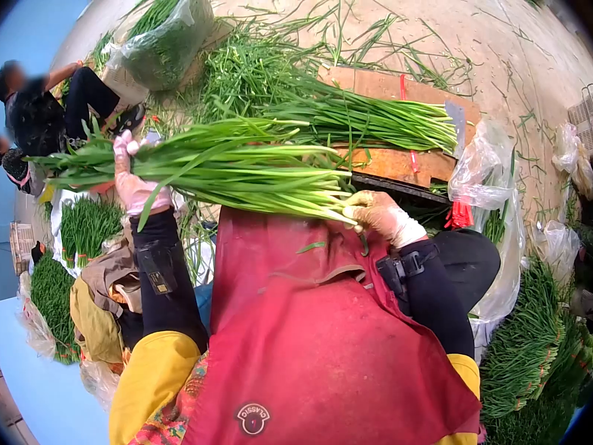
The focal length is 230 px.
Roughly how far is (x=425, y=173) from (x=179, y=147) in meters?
0.539

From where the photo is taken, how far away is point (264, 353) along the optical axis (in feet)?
0.628

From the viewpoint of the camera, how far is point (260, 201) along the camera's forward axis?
331 millimetres

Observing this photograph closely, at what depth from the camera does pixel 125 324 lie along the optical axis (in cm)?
60.5

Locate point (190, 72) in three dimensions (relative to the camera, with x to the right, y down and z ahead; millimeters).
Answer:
(-558, -808, 930)

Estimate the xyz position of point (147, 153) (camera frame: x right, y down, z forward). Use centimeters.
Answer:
(-19.7, -9.2, 24.6)

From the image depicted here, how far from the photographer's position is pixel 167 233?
0.909 feet

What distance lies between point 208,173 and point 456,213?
1.860 feet

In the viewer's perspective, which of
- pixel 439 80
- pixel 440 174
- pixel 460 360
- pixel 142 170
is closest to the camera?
pixel 460 360

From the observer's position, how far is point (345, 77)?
523 mm

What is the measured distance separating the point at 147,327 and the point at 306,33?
3.988 ft

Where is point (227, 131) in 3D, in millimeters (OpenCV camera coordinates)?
(-113, -152, 345)

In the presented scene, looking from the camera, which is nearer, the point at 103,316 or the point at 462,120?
the point at 462,120

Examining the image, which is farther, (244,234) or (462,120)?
(462,120)

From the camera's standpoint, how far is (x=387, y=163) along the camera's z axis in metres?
0.518

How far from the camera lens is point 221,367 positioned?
189 mm

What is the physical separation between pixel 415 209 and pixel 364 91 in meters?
0.390

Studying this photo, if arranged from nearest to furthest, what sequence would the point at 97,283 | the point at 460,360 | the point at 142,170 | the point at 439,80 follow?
the point at 460,360, the point at 142,170, the point at 97,283, the point at 439,80

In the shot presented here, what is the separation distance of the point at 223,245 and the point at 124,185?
20.7 centimetres

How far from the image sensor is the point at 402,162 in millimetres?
511

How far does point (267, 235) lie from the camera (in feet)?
1.299

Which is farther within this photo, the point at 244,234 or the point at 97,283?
the point at 97,283

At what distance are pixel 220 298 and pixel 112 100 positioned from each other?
1251mm
